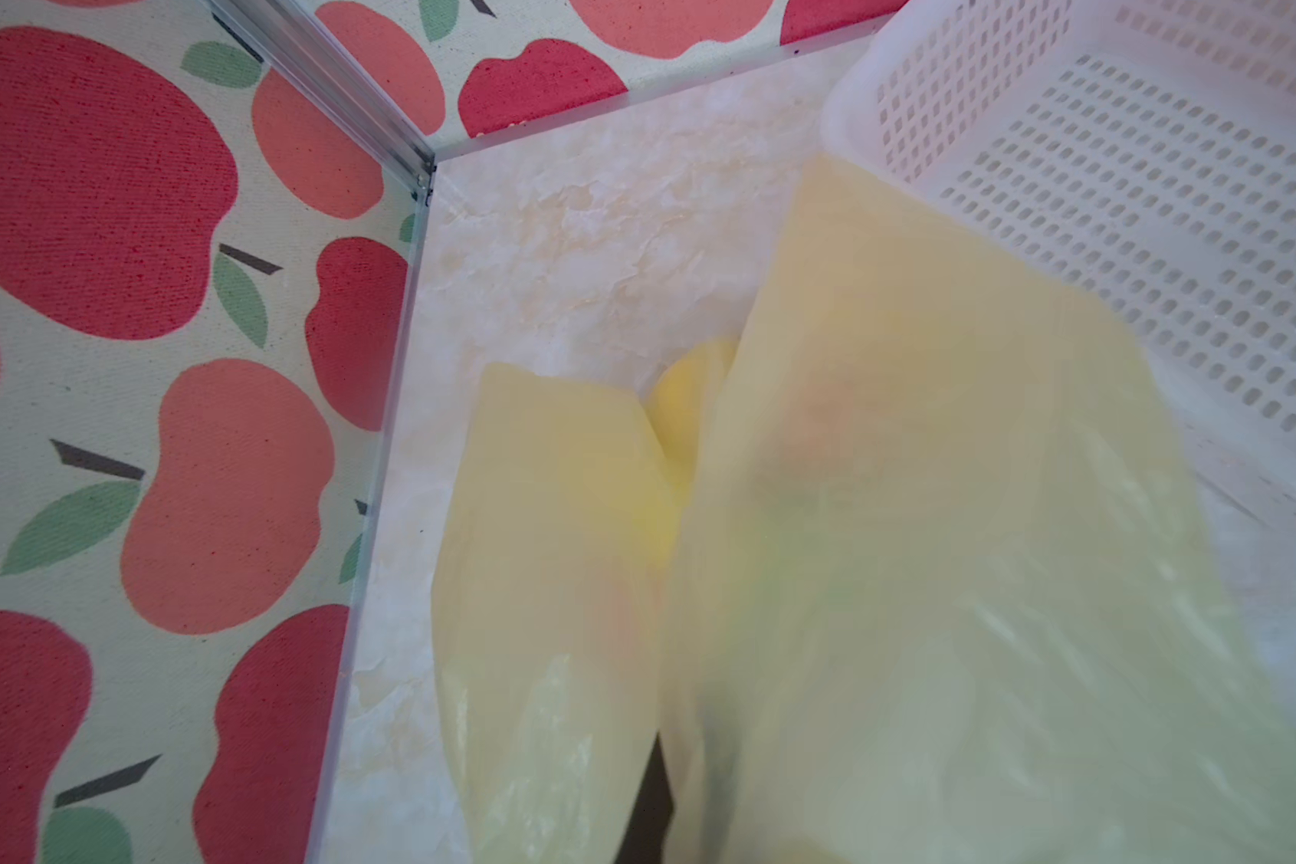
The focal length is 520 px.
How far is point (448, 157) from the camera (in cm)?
56.2
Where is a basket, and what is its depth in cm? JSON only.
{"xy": [1178, 128], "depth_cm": 32.4}
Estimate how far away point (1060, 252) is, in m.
0.324
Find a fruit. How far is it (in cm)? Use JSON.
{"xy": [100, 160], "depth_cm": 33.3}
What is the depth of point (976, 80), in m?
0.334
